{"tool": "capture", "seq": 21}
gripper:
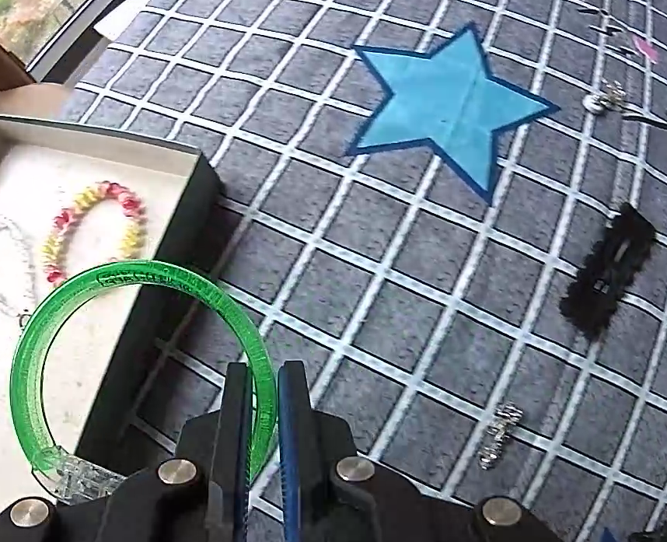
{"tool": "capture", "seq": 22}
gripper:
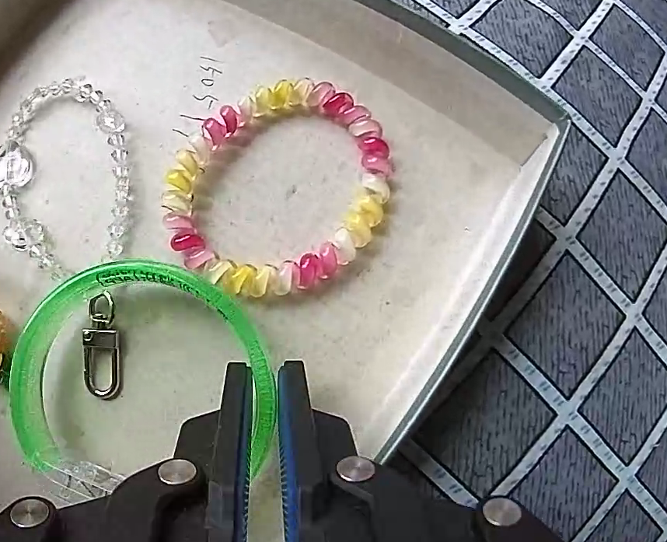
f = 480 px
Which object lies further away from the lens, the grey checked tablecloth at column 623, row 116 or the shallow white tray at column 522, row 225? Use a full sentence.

Measured from the camera, the farther of the grey checked tablecloth at column 623, row 116 and the shallow white tray at column 522, row 225 is the grey checked tablecloth.

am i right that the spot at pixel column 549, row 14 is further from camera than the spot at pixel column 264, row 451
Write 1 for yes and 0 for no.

1

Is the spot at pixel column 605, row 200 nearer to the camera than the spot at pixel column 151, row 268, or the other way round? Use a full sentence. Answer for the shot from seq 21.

Of the spot at pixel column 151, row 268 and the spot at pixel column 605, row 200, the shallower in depth is the spot at pixel column 151, row 268.

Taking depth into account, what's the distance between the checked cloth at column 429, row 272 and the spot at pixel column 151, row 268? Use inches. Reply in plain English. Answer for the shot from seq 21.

Straight-line distance, the checked cloth at column 429, row 272 to the spot at pixel column 151, row 268: 5.9 inches.

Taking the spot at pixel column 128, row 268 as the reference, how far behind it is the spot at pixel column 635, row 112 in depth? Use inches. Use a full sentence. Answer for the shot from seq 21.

The distance from the camera to the spot at pixel column 635, row 112 exceeds that to the spot at pixel column 128, row 268 by 5.2 inches.

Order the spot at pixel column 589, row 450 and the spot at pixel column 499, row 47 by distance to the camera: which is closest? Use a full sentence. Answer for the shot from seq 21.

Checking the spot at pixel column 589, row 450 against the spot at pixel column 499, row 47, the one with less depth is the spot at pixel column 589, row 450.

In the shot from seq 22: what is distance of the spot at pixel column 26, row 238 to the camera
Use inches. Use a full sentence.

The spot at pixel column 26, row 238 lies at roughly 5.4 inches from the camera.

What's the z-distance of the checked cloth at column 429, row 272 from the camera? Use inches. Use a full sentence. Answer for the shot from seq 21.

Relative to the camera, the checked cloth at column 429, row 272 sits at a depth of 9.4 inches.

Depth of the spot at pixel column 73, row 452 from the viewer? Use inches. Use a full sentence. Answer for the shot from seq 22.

Looking through the camera, the spot at pixel column 73, row 452 is about 5.0 inches away.

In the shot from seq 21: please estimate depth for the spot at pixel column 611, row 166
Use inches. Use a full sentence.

The spot at pixel column 611, row 166 lies at roughly 9.7 inches from the camera.

